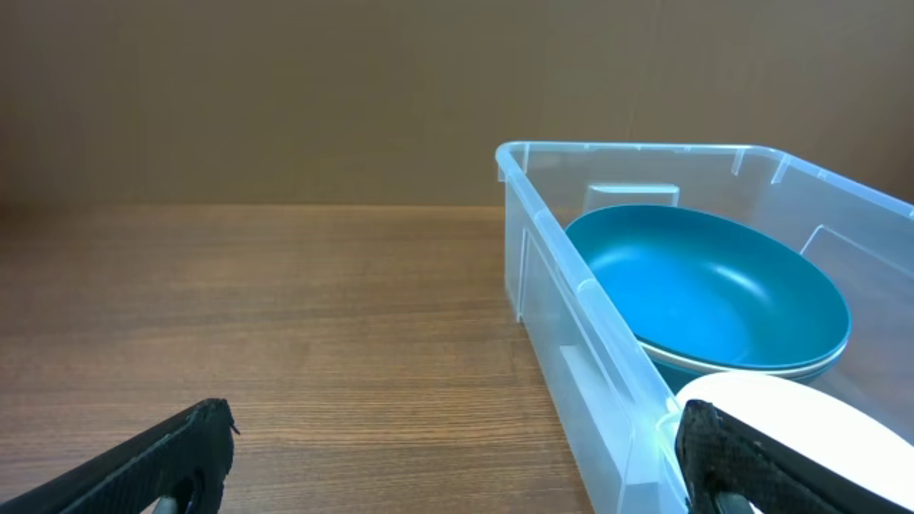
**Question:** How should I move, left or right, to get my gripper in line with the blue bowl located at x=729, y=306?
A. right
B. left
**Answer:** A

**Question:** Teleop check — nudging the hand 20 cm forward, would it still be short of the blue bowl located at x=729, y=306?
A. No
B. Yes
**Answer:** B

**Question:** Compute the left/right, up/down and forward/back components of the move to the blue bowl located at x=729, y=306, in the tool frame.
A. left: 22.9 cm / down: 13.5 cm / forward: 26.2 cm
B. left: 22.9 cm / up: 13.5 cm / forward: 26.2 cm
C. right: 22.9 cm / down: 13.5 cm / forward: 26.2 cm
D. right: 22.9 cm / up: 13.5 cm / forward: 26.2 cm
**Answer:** C

